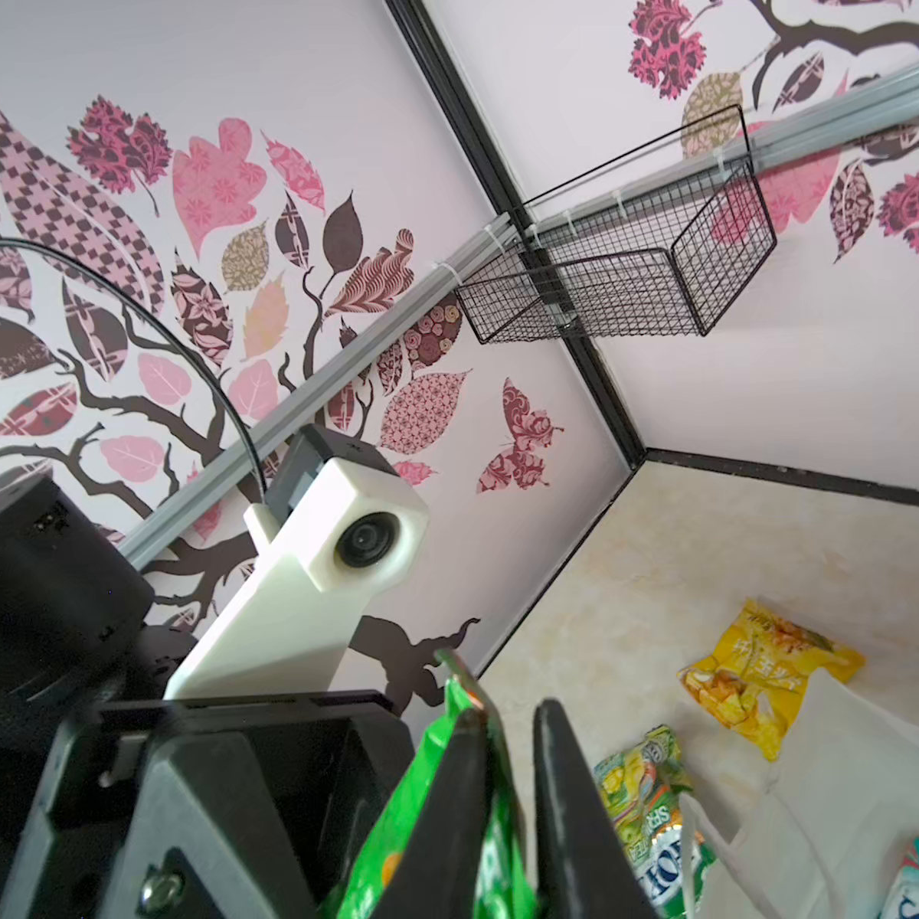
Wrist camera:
The green packet @ (501, 869) is at a depth of 2.8 inches.
